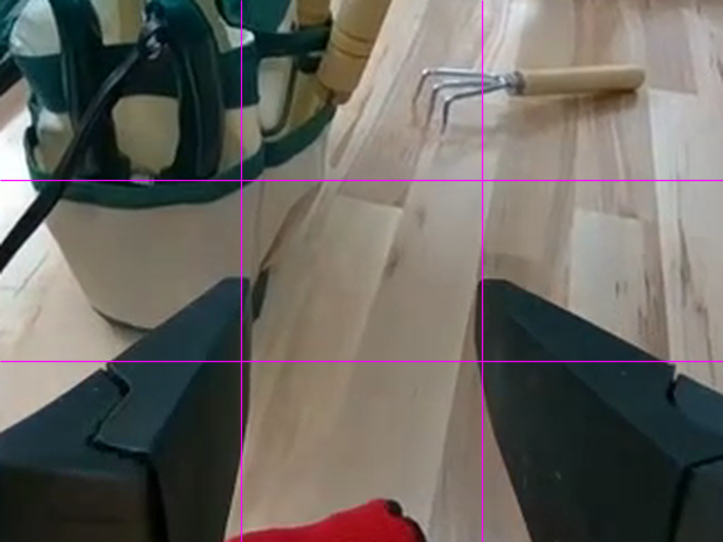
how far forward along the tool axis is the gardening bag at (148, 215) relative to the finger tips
13.7 centimeters

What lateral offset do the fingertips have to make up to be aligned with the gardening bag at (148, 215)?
6.3 centimeters left

